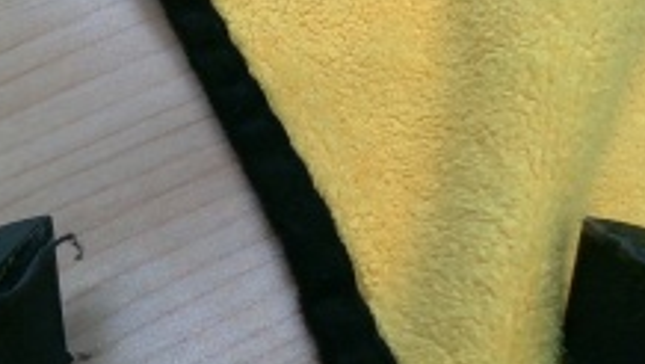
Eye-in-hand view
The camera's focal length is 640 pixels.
* **depth to the surface at (93, 279):** 4 inches
* **sensor-to-surface at (149, 324) distance:** 4 inches
* **the surface at (634, 250) vs the surface at (131, 63) farther:** the surface at (131, 63)
